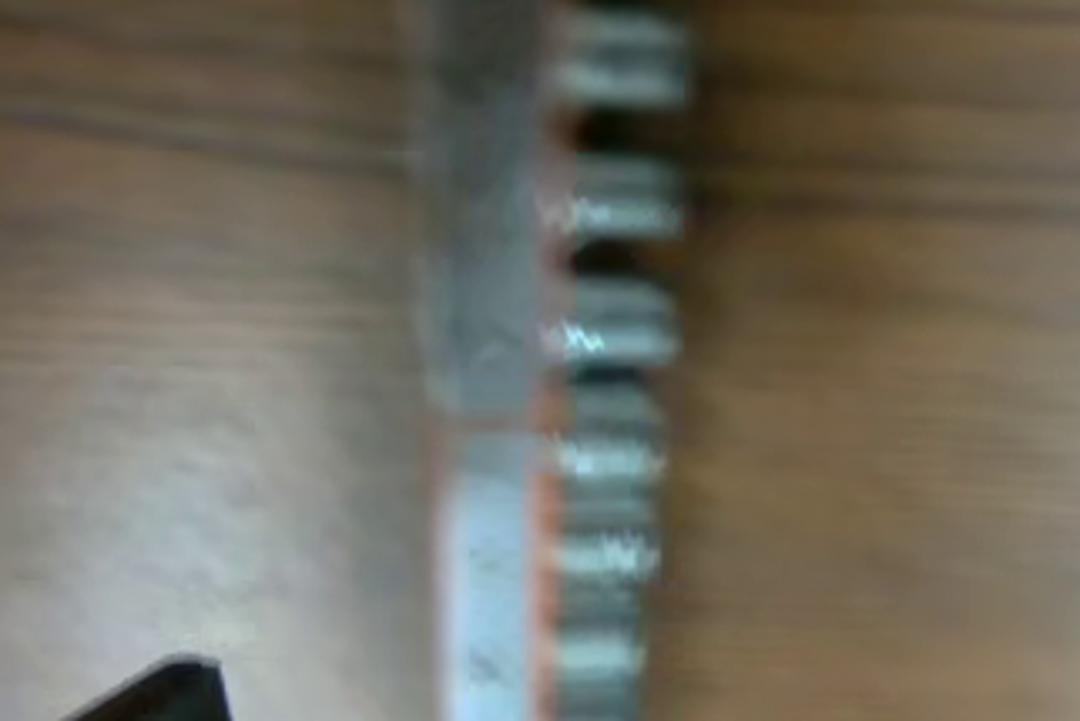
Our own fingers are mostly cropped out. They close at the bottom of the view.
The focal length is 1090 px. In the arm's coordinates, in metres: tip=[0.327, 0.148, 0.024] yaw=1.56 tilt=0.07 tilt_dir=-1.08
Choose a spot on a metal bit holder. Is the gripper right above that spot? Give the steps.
Metal bit holder: at (545, 340)
Going straight down, the gripper lands at: (696, 499)
Error right in the image ~ -0.013 m
Error up in the image ~ 0.028 m
Image right, in the arm's axes = (cos(yaw), sin(yaw)) = (cos(1.56), sin(1.56)) = (0.011, 1.000)
Image up, in the arm's axes = (-sin(yaw), cos(yaw)) = (-1.000, 0.011)
Move = error right * image right + error up * image up = -0.013 * (0.011, 1.000) + 0.028 * (-1.000, 0.011) = (-0.028, -0.013) m
New position = tip + move = (0.327, 0.148) + (-0.028, -0.013) = (0.299, 0.135) m
Distance to move = sqrt((-0.028)**2 + (-0.013)**2) = 0.031 m
Lined up (within 0.02 m)? 0.031 >= 0.02, so no
